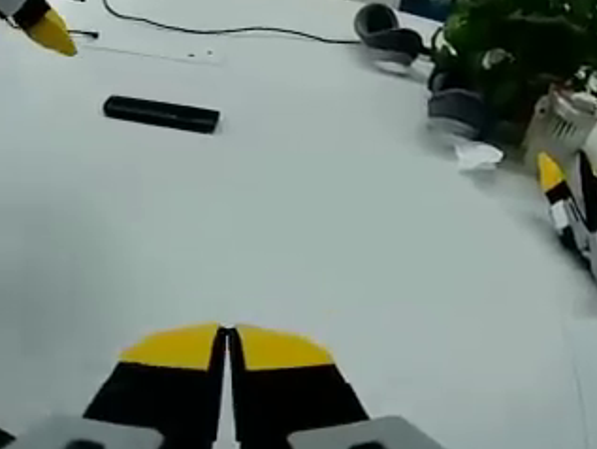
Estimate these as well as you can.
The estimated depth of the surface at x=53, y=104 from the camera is 0.437m.
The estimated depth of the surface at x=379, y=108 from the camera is 0.566m.
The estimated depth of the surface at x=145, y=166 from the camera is 0.392m.
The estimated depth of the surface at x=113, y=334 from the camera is 0.265m.
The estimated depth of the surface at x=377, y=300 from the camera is 0.334m.
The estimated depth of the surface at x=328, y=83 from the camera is 0.597m.
